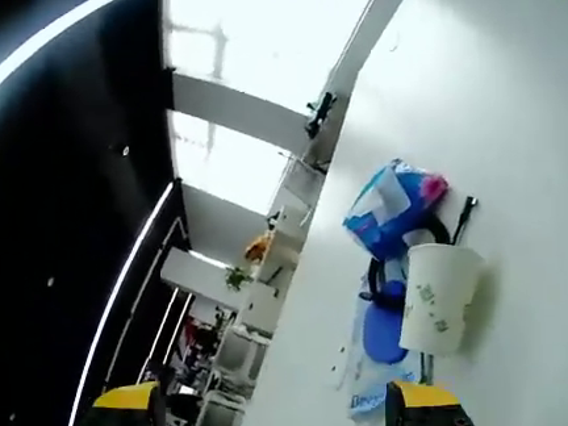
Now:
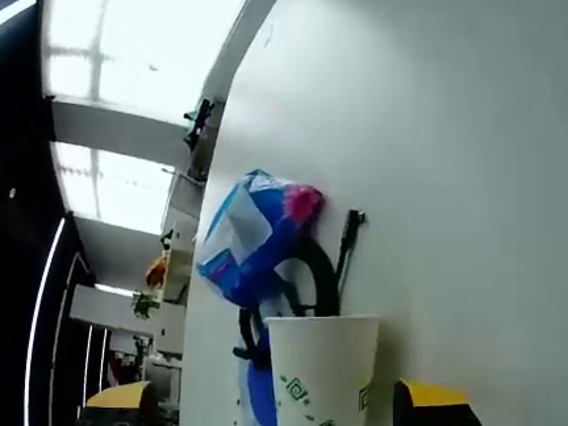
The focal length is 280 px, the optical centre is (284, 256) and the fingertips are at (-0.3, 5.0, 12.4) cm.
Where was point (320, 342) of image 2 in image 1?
[449, 262]
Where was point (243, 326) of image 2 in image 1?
[371, 277]
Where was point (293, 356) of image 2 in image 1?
[429, 271]
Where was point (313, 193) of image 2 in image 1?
[441, 182]
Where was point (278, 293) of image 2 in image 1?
[401, 255]
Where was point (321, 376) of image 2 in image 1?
[444, 287]
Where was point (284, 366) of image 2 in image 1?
[421, 278]
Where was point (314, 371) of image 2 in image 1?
[441, 282]
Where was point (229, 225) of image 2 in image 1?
[377, 194]
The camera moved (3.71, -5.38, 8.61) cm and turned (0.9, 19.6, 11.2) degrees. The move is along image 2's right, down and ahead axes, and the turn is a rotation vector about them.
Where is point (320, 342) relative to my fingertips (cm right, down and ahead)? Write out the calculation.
In image 1: (449, 262)
Lens distortion: too large to triangulate
Depth ≈ 13.6 cm
Right of the camera = (x − centre x) × depth / focal length = (320 − 284) × 13.6 / 280 = 1.7 cm
Down from the camera = (y − centre y) × depth / focal length = (342 − 256) × 13.6 / 280 = 4.2 cm
From the fingertips = (right, down, depth) − fingertips = (1.7, 4.2, 13.6) − (-0.3, 5.0, 12.4) = (2.0, -0.8, 1.2) cm
Is that point where the fingertips would close? maybe
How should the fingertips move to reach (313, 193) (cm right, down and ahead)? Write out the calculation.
In image 1: (441, 182)
Lens distortion: too large to triangulate
Depth ≈ 26.1 cm
Right of the camera ≈ 2.8 cm
Down from the camera ≈ -6.0 cm
From the fingertips = (right, down, depth) − fingertips = (2.8, -6.0, 26.1) − (-0.3, 5.0, 12.4) = (3.1, -11.0, 13.7) cm
Is that point where the fingertips would close? no
